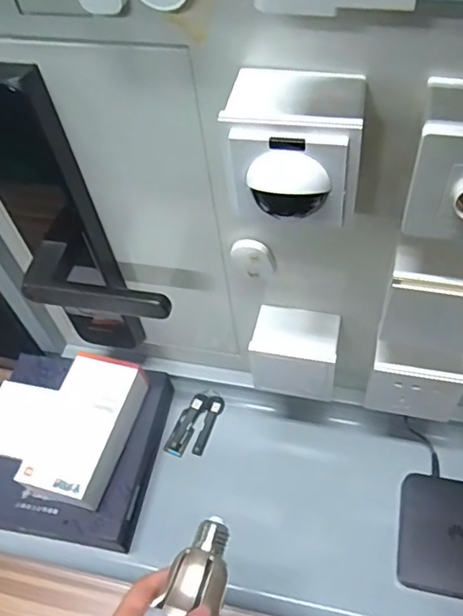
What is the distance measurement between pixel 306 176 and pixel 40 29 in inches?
8.49

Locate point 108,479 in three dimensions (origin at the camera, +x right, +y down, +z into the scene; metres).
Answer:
(-0.137, 0.191, 0.641)

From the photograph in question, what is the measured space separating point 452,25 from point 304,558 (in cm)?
69.4

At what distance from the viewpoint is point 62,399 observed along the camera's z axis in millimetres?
649

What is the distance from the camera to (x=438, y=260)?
1.404 feet

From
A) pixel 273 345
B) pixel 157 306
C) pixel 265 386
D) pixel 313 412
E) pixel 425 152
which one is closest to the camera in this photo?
pixel 425 152

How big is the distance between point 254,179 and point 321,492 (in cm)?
55.5

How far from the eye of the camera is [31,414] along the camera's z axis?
2.129ft

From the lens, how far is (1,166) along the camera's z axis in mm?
489

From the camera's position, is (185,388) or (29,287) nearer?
(29,287)

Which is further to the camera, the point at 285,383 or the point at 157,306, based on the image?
the point at 285,383

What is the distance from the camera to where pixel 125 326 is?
0.677 meters

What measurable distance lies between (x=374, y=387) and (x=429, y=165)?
0.296m

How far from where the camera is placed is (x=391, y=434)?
0.688 m

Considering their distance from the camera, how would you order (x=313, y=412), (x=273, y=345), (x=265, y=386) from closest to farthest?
1. (x=273, y=345)
2. (x=265, y=386)
3. (x=313, y=412)

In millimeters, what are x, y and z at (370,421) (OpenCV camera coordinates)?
(171, 139, 693)

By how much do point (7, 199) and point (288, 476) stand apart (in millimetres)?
517

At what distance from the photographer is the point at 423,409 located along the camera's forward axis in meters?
0.578

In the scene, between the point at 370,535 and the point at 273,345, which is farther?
the point at 370,535

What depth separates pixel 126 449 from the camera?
667mm

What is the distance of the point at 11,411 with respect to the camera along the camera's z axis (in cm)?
67.7

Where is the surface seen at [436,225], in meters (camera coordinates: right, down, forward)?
(0.135, -0.054, 0.366)

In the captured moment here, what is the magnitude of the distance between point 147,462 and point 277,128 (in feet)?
1.531
